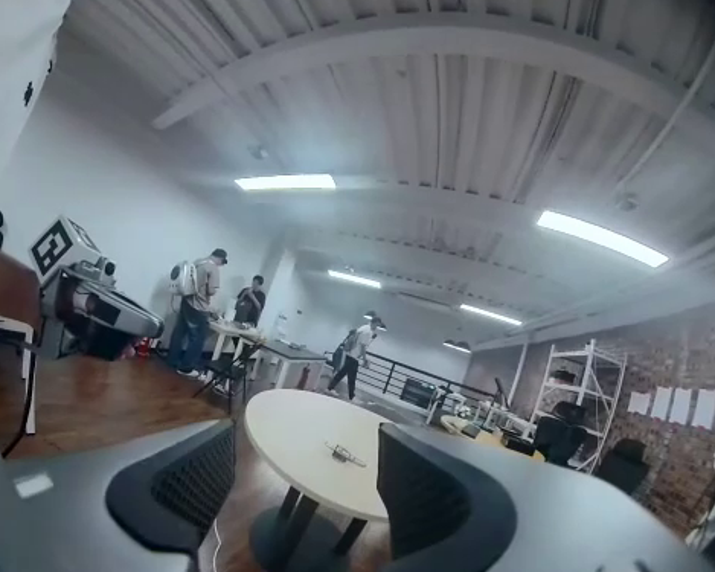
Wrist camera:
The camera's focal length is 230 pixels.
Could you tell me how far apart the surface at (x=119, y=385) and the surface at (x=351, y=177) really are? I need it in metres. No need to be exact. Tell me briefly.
Estimated: 2.6 m.
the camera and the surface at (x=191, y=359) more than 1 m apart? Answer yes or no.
yes
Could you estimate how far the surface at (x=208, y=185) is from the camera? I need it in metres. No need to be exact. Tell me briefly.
Maybe 2.1 m.
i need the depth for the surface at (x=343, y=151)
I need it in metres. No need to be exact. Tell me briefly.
Its depth is about 1.8 m.
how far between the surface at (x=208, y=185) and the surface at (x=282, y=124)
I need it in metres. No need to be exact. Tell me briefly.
Looks like 1.1 m.
